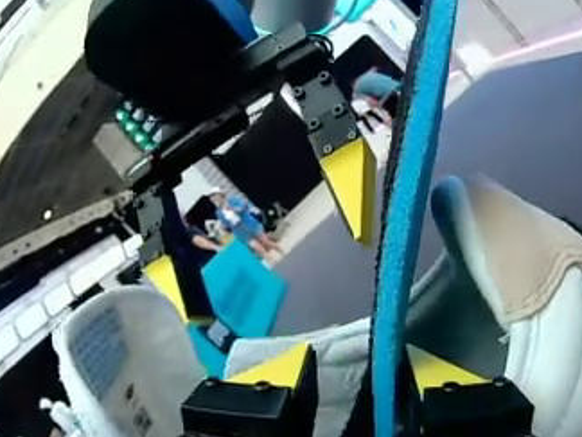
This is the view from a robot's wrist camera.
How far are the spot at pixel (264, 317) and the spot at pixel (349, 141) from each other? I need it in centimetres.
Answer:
50.1
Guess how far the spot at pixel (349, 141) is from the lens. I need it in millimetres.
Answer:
147
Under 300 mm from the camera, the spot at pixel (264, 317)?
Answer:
nope
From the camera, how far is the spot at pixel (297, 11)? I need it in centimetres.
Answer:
31.9
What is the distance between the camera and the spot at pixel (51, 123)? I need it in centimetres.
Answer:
575.2
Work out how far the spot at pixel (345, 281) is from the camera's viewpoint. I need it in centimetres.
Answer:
48.9
